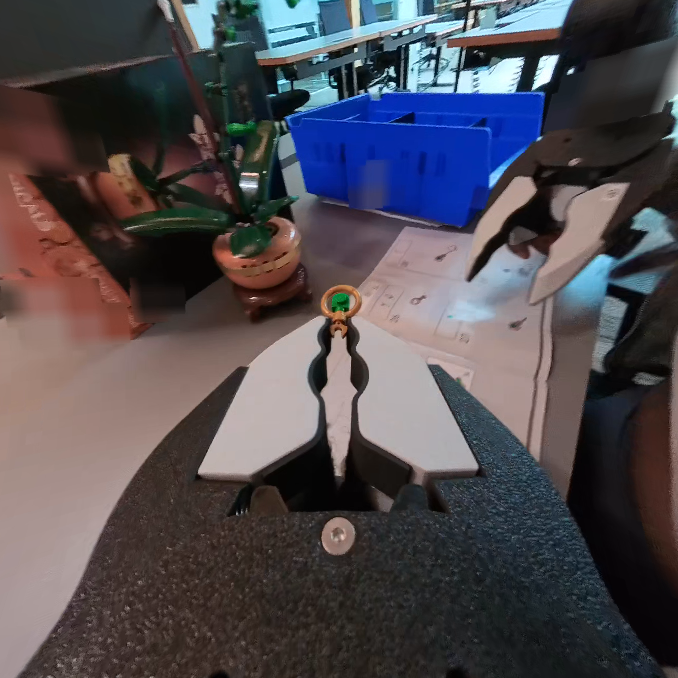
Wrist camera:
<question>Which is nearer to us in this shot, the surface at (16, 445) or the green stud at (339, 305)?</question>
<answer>green stud at (339, 305)</answer>
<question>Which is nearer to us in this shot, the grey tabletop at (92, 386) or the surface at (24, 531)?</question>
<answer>surface at (24, 531)</answer>
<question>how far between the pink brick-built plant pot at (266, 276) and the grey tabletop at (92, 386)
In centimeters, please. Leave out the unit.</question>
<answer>18.6</answer>
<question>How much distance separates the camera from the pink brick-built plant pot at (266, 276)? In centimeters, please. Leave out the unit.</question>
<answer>25.6</answer>
